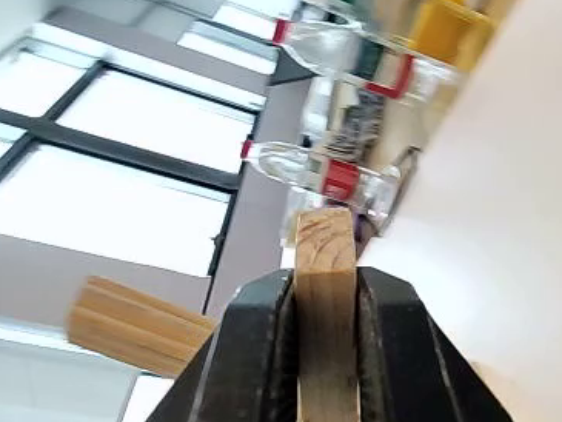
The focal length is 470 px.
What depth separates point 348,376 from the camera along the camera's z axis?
0.093m

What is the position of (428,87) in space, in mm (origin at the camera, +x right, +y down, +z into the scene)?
(197, -163, 627)

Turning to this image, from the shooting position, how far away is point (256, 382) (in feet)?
0.199

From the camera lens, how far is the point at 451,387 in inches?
2.33

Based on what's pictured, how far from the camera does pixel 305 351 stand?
92 mm

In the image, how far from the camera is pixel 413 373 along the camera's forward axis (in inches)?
2.38

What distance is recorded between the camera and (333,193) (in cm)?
75.4

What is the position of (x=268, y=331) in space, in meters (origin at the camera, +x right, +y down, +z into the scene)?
(-0.002, 0.018, 0.070)

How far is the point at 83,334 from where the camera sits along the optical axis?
0.617 ft

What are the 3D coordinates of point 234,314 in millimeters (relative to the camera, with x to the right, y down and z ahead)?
(-7, 17, 74)

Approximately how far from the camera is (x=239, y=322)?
72mm

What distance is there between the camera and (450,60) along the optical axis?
576mm
